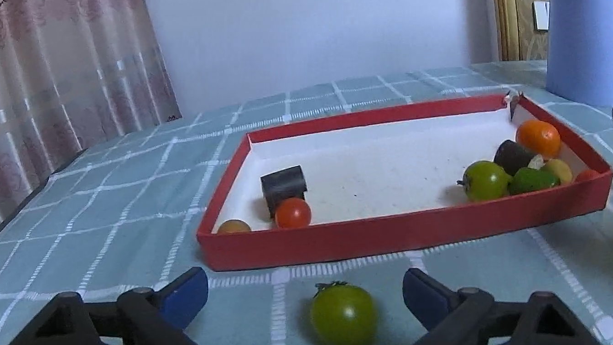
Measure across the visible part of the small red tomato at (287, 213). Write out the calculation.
True size ≈ 2.6 cm
Endpoints: (275, 213), (311, 213)
Size in the image = 311 − 275 = 36 px
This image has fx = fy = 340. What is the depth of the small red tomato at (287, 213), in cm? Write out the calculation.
Distance from the camera = focal length × true size ÷ size in the image = 340 × 2.6 ÷ 36 = 24.6 cm
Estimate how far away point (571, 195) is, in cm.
18.1
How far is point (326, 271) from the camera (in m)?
0.21
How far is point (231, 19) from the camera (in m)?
1.07
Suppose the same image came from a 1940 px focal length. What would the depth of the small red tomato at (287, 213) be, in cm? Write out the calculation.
Distance from the camera = focal length × true size ÷ size in the image = 1940 × 2.6 ÷ 36 = 140.1 cm
